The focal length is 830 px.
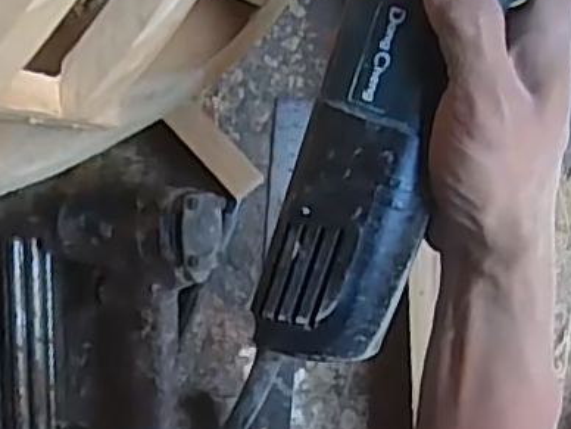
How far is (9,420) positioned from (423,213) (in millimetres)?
395

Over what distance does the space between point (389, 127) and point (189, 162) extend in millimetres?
277

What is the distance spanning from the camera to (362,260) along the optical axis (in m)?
0.331

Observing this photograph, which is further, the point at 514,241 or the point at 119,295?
the point at 119,295

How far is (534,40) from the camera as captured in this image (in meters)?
0.315

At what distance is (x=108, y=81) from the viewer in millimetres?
374

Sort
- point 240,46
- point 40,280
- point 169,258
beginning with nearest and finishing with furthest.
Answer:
point 240,46 → point 169,258 → point 40,280

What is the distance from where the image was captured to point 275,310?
1.137 feet

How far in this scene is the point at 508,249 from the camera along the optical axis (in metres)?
0.317

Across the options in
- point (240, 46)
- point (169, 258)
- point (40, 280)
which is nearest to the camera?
point (240, 46)

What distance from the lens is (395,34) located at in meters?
0.317

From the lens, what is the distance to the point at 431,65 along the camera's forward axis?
0.314 meters

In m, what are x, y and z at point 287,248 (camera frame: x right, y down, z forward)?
(0.001, 0.014, 0.343)

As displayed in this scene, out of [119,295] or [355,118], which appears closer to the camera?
[355,118]

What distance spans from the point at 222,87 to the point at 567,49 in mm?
298

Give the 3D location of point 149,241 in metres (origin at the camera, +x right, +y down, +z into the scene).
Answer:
(-0.084, 0.017, 0.532)

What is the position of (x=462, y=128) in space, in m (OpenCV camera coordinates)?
(0.065, -0.031, 0.298)

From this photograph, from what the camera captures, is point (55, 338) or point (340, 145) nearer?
point (340, 145)

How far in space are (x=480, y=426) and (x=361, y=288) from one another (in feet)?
0.240

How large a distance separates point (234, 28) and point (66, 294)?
26.3 centimetres

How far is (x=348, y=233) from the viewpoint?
13.01 inches

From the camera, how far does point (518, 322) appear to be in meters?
0.320

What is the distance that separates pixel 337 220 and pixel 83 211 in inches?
10.32
